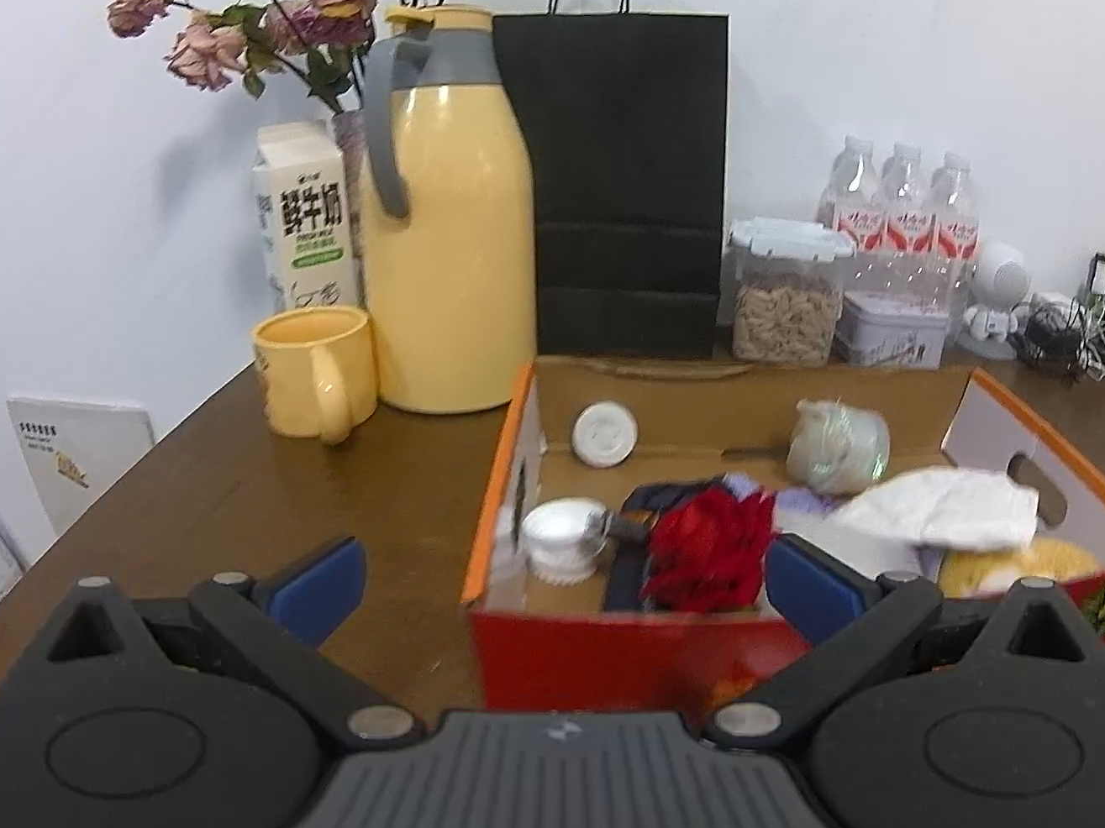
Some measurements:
Looking at the picture, what's the actual width of the yellow jug? Tell me briefly. 13.1 cm or so.
Which is the more distant of the brown table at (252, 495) and the white jar? Tell me briefly. That would be the brown table.
Which is nearest the camera out of the white cloth and the cardboard box? Tell me briefly. That would be the cardboard box.
